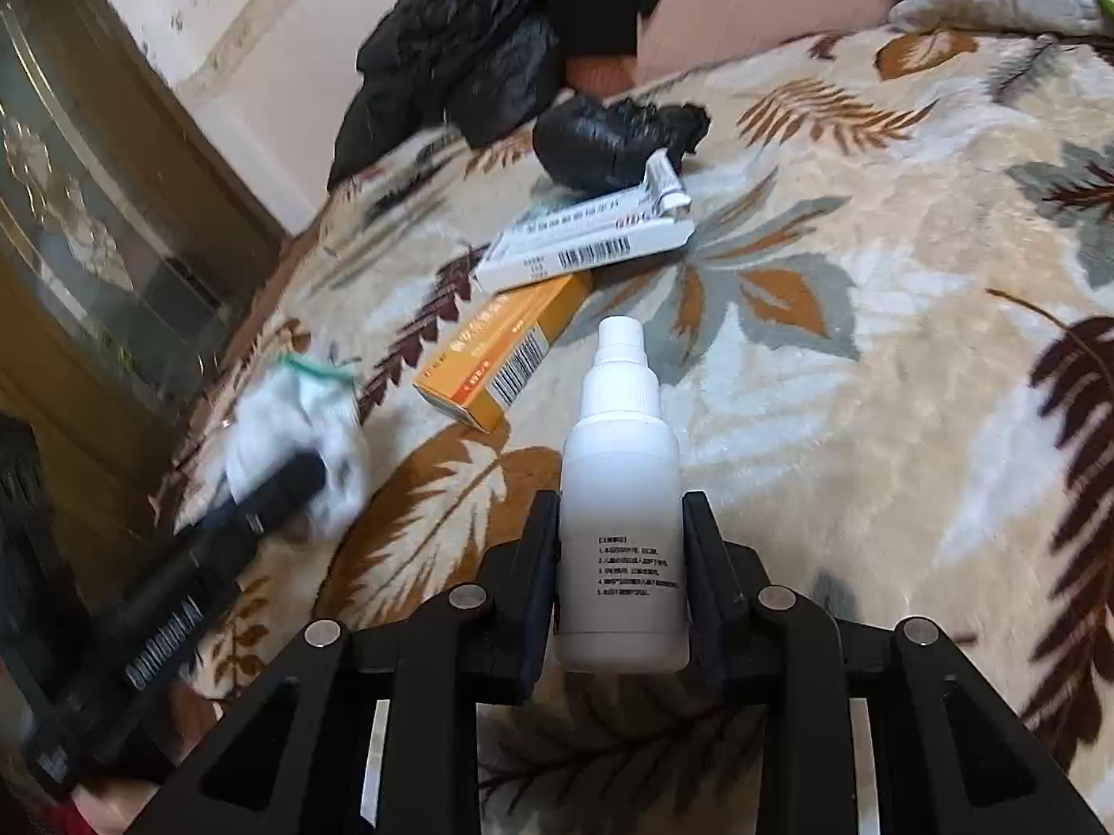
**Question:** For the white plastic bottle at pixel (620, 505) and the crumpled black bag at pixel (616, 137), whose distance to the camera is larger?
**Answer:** The crumpled black bag

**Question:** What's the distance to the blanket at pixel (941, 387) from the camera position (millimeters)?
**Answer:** Roughly 144 millimeters

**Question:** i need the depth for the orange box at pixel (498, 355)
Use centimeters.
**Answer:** Roughly 22.6 centimeters

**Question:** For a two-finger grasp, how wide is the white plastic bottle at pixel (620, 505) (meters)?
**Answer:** Roughly 0.028 meters

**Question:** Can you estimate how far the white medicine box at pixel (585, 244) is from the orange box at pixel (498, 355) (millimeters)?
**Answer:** Roughly 70 millimeters

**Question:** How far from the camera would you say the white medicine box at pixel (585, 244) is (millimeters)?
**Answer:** Roughly 236 millimeters

